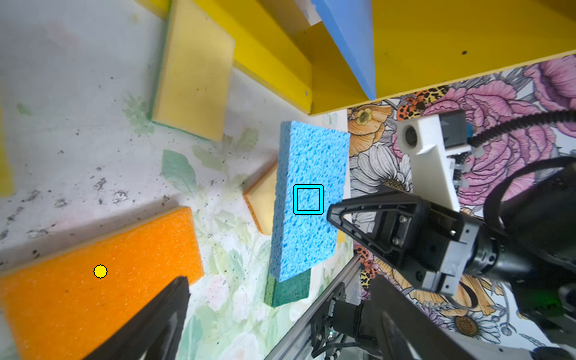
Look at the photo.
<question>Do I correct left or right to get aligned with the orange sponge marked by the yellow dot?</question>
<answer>left</answer>
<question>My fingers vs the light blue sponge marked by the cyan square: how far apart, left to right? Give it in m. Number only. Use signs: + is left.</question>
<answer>-0.025</answer>
